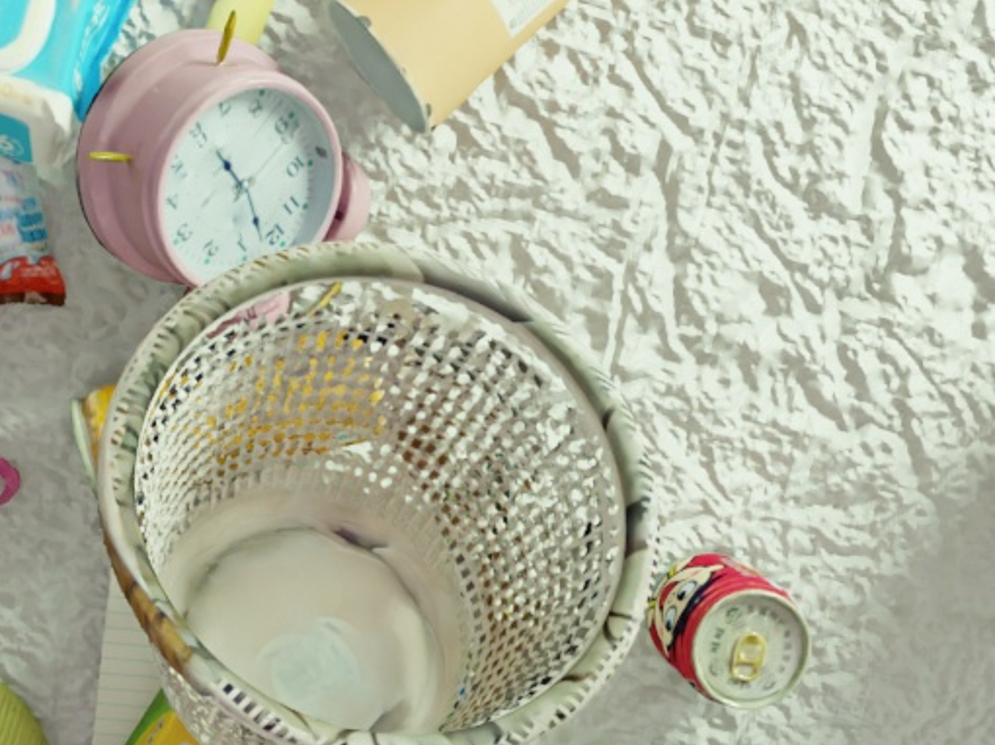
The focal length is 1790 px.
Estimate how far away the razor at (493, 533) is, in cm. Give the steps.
Edge pixels: (491, 453), (485, 724)
Actual size parallel to the image plane: about 14.0 cm
Size in pixels = sqrt((491 - 485)^2 + (724 - 453)^2) = 271 px
Depth = focal length * actual size / size in pixels = 1790 * 14.0 / 271 = 92.5 cm
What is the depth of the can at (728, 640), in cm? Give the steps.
Edge pixels: (659, 586), (800, 678)
Actual size parallel to the image plane: about 8.5 cm
Size in pixels = sqrt((800 - 659)^2 + (678 - 586)^2) = 168 px
Depth = focal length * actual size / size in pixels = 1790 * 8.5 / 168 = 90.6 cm
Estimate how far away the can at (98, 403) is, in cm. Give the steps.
Edge pixels: (87, 475), (273, 315)
Actual size parallel to the image plane: about 11.9 cm
Size in pixels = sqrt((273 - 87)^2 + (475 - 315)^2) = 245 px
Depth = focal length * actual size / size in pixels = 1790 * 11.9 / 245 = 86.9 cm
